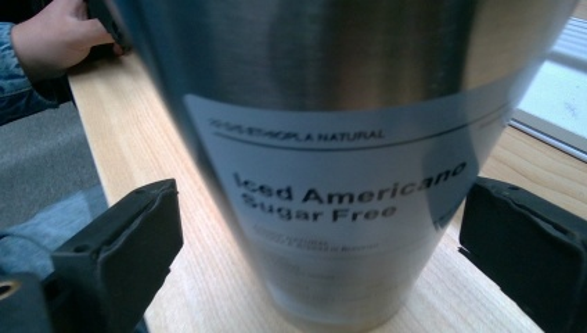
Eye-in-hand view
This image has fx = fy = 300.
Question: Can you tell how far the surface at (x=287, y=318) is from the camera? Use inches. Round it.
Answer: 5 inches

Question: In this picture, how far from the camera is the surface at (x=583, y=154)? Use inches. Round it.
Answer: 7 inches

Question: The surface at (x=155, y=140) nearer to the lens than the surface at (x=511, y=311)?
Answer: No

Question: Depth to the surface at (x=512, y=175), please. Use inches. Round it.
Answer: 7 inches

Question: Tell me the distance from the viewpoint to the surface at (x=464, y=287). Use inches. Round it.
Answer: 6 inches

